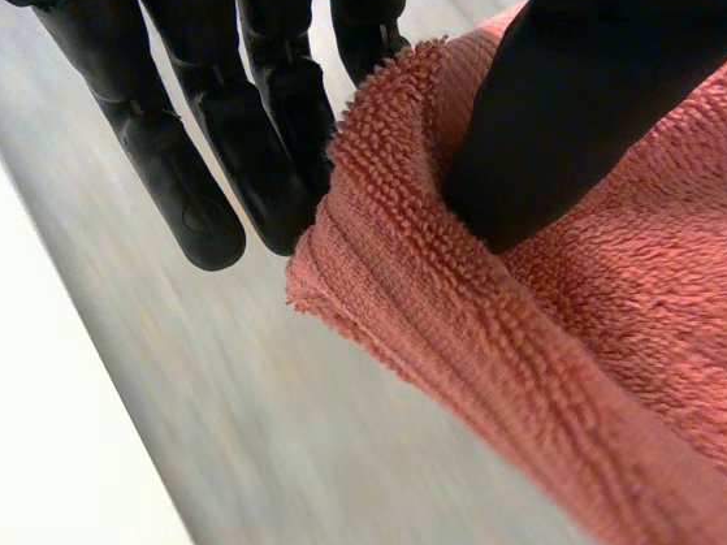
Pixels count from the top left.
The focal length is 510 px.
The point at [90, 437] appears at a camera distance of 53 cm.
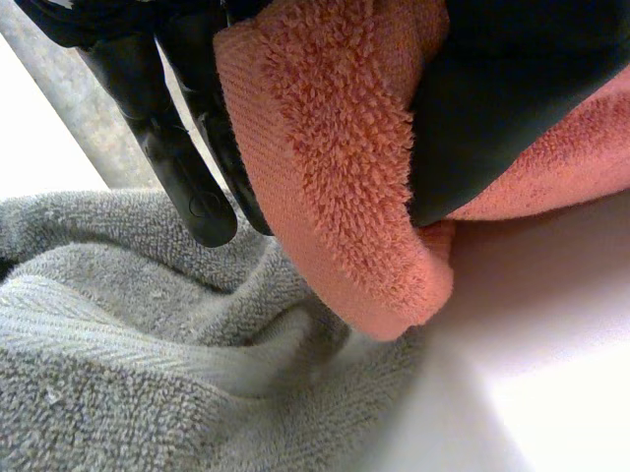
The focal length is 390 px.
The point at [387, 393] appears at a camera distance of 17 cm.
